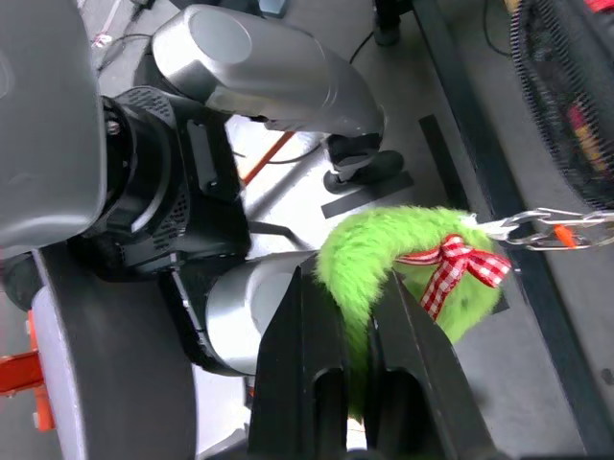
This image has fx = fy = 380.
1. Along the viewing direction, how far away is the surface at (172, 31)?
about 30.1 centimetres
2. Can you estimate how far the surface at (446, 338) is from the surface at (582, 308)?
about 85.8 centimetres
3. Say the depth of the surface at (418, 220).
about 8.9 centimetres
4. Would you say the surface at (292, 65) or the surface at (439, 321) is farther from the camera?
the surface at (292, 65)
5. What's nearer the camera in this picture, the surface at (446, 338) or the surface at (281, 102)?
the surface at (446, 338)
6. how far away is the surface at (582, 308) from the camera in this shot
about 73.4 centimetres
